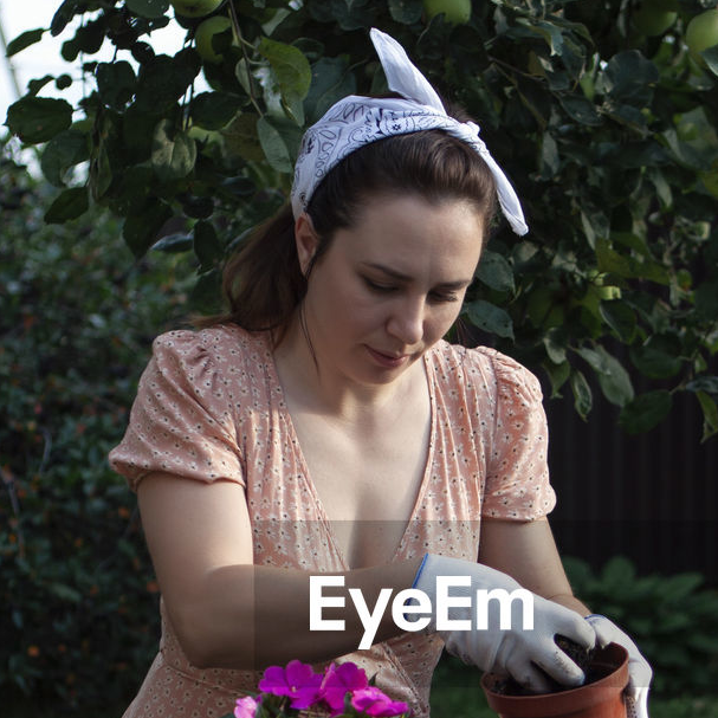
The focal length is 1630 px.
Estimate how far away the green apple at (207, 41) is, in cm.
205.1
